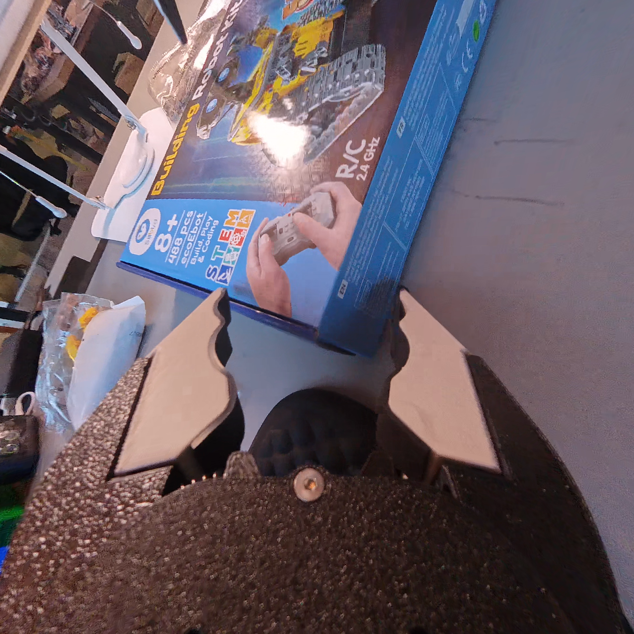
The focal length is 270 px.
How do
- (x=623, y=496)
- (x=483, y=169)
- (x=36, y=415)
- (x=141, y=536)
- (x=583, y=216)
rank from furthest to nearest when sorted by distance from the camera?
(x=36, y=415), (x=483, y=169), (x=583, y=216), (x=623, y=496), (x=141, y=536)

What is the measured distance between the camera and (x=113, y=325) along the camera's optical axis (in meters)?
0.275

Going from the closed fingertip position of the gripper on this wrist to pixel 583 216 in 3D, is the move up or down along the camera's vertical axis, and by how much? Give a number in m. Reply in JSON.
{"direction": "up", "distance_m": 0.036}

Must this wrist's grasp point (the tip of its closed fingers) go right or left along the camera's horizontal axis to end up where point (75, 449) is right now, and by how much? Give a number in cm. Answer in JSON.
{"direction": "left", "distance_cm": 5.6}

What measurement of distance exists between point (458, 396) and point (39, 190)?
253.0 centimetres

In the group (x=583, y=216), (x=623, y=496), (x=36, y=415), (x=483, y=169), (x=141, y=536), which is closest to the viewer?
(x=141, y=536)

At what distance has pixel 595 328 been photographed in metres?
0.122

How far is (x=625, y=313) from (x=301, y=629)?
16.8 centimetres

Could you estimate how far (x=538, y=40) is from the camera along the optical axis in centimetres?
16.6

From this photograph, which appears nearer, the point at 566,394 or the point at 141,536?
the point at 141,536

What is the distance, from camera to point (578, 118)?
0.145m

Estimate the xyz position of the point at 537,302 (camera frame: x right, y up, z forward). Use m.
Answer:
(0.112, 0.007, 0.135)

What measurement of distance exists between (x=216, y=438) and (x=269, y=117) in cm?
19.4

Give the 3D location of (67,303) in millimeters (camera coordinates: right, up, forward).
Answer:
(-311, 17, 332)

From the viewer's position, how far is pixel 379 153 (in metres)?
0.128

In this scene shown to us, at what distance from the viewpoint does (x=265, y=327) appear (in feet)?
0.709

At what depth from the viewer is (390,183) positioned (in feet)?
0.452

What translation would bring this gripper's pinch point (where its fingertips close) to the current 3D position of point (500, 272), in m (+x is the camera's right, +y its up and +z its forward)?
(0.101, 0.010, -0.007)

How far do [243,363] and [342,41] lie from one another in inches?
8.80

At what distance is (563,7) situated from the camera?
0.534 feet

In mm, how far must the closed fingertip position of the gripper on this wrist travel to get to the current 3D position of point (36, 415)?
477

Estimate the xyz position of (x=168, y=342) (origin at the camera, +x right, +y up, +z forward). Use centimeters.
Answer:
(-5.3, -0.9, 9.4)

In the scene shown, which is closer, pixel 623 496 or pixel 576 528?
pixel 576 528

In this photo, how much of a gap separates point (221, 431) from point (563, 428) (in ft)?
0.480

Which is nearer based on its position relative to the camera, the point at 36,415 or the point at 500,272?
the point at 500,272

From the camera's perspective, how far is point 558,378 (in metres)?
0.124

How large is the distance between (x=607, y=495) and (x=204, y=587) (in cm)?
15.5
